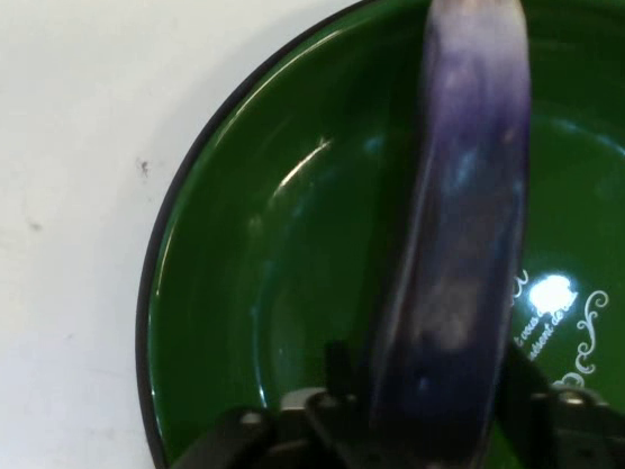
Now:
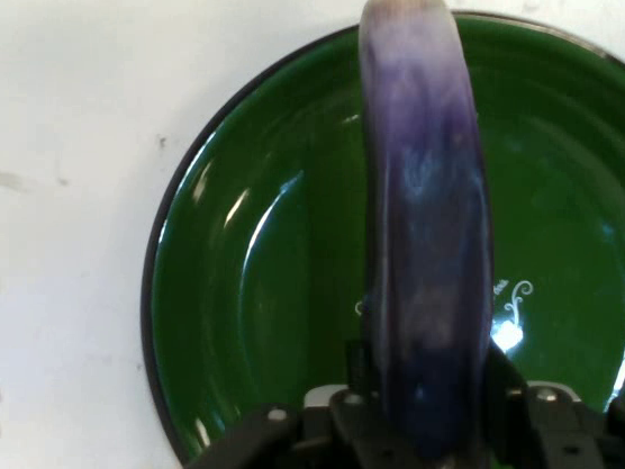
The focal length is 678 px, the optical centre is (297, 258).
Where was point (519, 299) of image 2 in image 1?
[594, 314]
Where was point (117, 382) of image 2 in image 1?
[125, 459]
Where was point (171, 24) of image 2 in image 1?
[138, 24]
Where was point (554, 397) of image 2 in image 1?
on the gripper
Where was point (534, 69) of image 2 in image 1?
[587, 31]
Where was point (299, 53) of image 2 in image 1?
[294, 46]
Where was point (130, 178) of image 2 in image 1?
[112, 214]
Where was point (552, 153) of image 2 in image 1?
[616, 131]
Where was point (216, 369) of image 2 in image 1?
hidden
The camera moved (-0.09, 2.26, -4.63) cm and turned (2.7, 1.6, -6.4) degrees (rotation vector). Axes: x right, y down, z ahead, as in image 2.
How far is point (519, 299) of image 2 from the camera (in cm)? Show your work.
Same point in image 1: (594, 314)
Lens distortion: small
Corrected for the turn = (594, 314) rotated by (-2.7, -1.6, 6.4) degrees = (564, 377)
Disparity in y = 377 - 299 = 78 px
Pixels from centre = 377 - 258 = 119 px
Depth = (focal length * move down - pixels from centre * move ahead) / disparity = (678 * 2.26 - 119 * (-4.63)) / 78 = (1532.28 - (-550.97)) / 78 = 2083.25 / 78 = 26.7 cm
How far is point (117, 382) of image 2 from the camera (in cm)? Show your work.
Same point in image 1: (125, 459)
Lens distortion: small
Corrected for the turn = (125, 459) rotated by (-2.7, -1.6, 6.4) degrees = (78, 474)
Disparity in y = 474 - 382 = 92 px
Pixels from centre = 474 - 258 = 216 px
Depth = (focal length * move down - pixels from centre * move ahead) / disparity = (678 * 2.26 - 216 * (-4.63)) / 92 = (1532.28 - (-1000.08)) / 92 = 2532.36 / 92 = 27.5 cm
